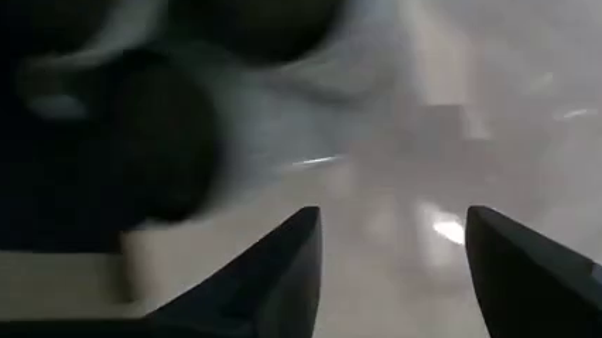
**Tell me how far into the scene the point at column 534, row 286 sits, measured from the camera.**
7.0 cm.

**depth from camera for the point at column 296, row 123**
29.8 cm.

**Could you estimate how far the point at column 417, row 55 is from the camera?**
27.3 cm.

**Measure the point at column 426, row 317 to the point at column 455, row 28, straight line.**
18.3 cm.

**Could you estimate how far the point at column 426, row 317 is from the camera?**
29.0 cm.

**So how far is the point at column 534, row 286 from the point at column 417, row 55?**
22.4 cm.

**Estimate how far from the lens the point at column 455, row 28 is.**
26.5 cm.

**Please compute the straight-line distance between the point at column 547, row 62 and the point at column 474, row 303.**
15.5 cm.

